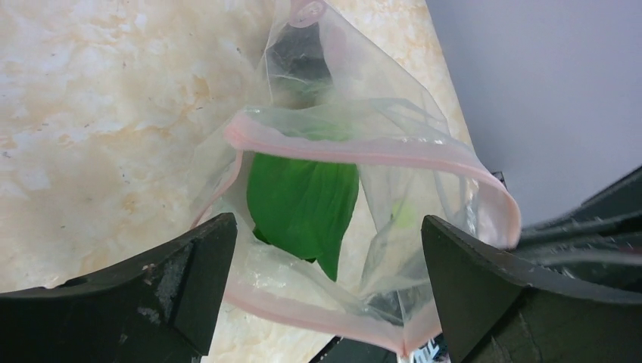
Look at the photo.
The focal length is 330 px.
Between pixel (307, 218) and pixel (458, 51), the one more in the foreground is pixel (307, 218).
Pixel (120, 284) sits 7.2 cm from the camera.
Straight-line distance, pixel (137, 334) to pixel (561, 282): 9.9 cm.
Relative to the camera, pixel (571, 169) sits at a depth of 54.1 cm.
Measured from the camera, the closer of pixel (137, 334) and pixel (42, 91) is pixel (137, 334).
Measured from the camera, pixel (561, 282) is 7.5 cm away.
